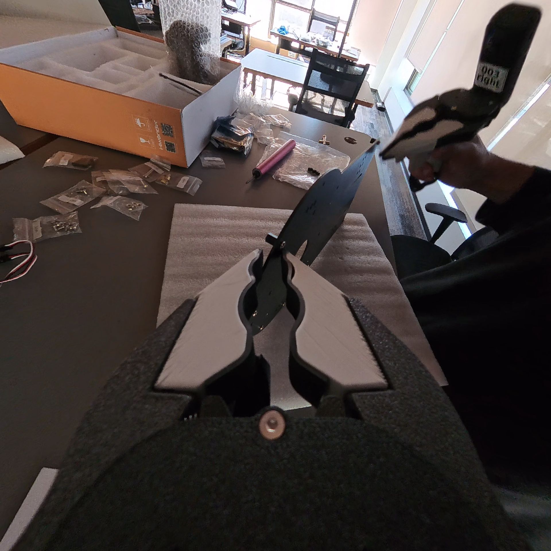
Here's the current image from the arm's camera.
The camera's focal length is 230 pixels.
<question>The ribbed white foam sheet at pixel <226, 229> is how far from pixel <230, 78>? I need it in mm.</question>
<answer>~375 mm</answer>
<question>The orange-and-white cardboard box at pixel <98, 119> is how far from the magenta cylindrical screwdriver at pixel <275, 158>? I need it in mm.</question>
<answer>~285 mm</answer>
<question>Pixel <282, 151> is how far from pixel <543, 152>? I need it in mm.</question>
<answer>~1984 mm</answer>
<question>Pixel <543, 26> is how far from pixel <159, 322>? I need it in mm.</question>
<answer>~3075 mm</answer>
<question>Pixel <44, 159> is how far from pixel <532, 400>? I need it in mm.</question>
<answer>~653 mm</answer>
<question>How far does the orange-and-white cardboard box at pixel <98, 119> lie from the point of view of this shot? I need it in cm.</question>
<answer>Looks like 35.1 cm.</answer>
